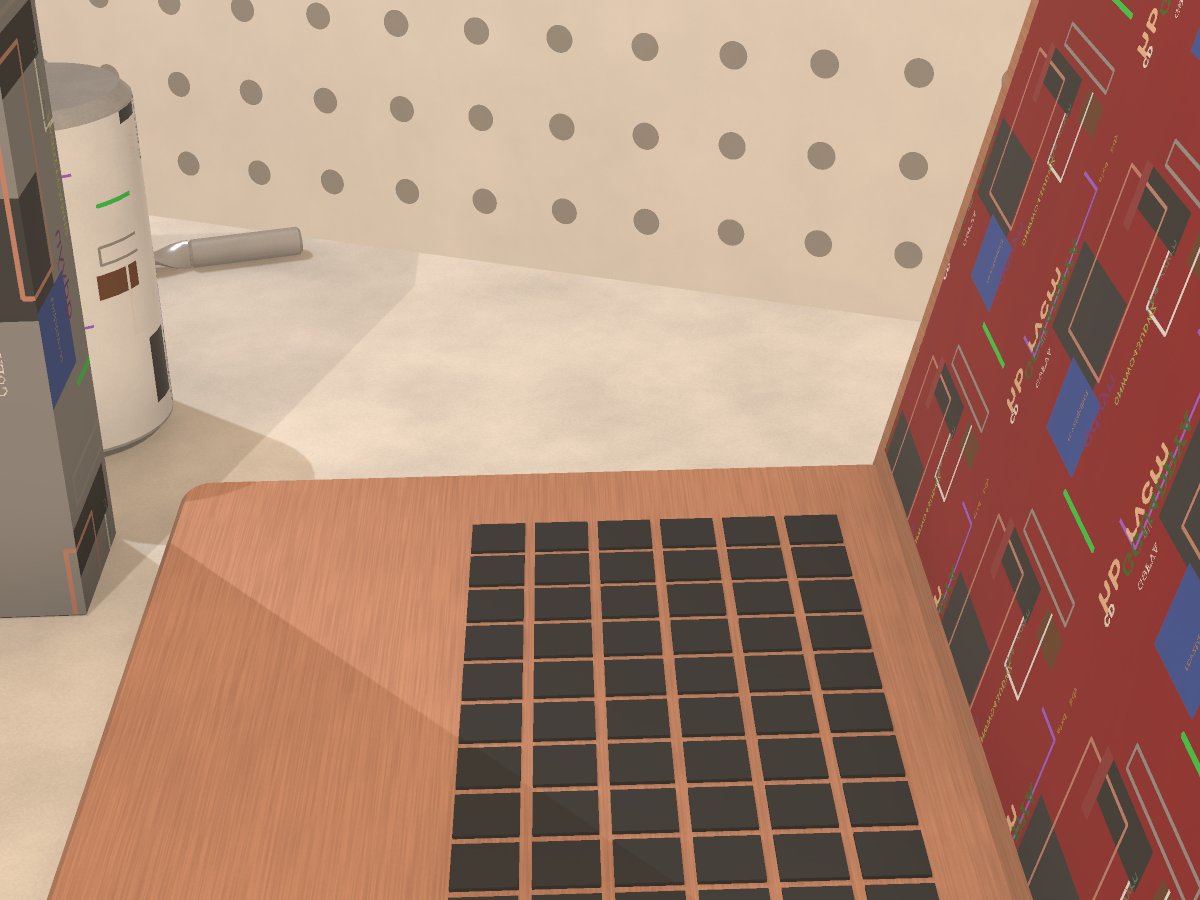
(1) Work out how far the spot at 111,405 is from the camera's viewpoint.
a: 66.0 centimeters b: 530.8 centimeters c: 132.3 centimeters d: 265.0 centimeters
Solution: a
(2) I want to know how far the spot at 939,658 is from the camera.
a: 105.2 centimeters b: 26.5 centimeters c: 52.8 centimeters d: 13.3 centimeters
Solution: c
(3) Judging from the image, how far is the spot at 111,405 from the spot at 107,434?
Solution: 1.0 centimeters
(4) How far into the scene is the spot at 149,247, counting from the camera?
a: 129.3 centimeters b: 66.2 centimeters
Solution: b
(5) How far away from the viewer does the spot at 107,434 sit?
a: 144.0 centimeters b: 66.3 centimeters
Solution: b
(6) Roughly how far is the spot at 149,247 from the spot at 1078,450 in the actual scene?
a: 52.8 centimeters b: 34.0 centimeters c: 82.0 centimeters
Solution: b
